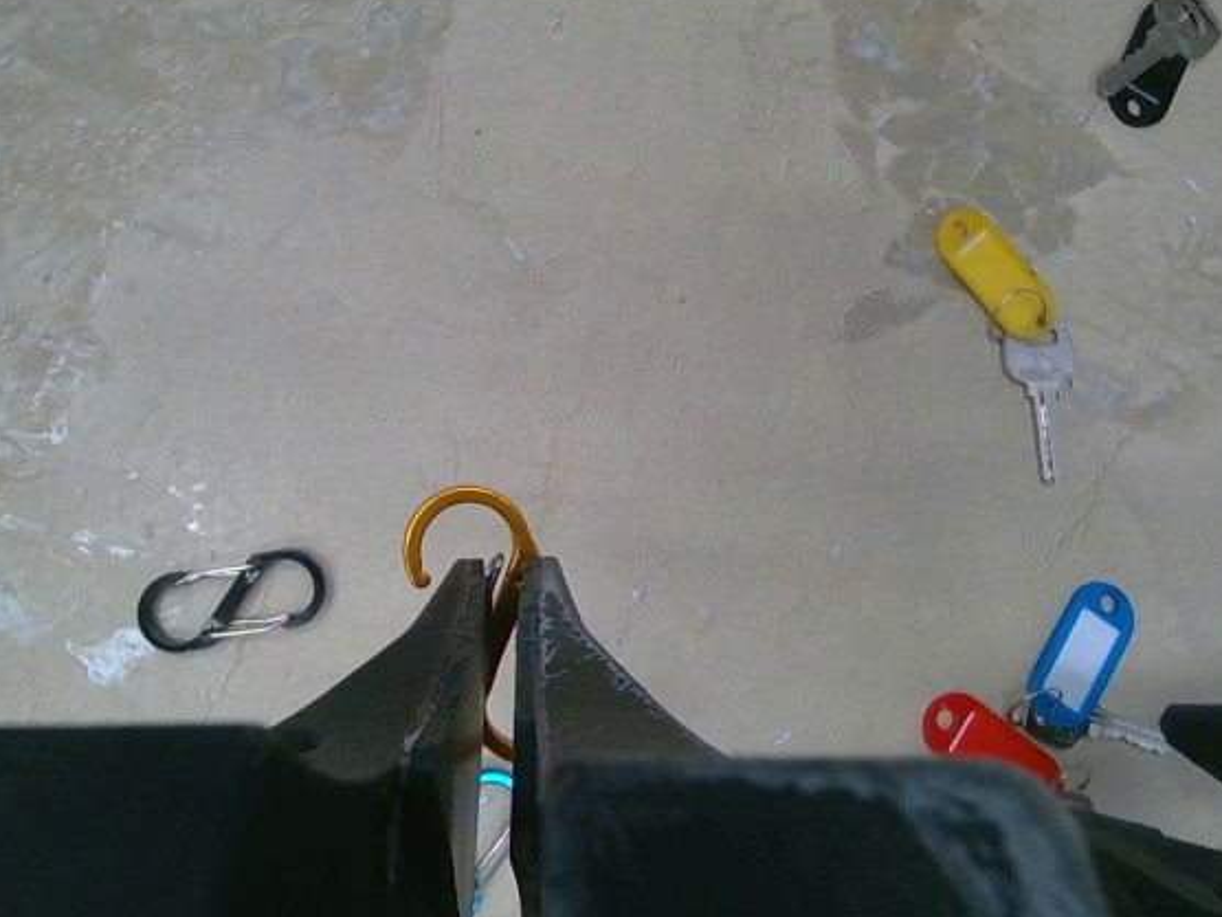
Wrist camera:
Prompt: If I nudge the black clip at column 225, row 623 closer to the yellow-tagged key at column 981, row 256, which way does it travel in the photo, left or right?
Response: right

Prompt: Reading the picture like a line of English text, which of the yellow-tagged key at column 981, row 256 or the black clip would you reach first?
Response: the black clip

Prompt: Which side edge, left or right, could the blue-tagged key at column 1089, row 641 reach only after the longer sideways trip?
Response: left

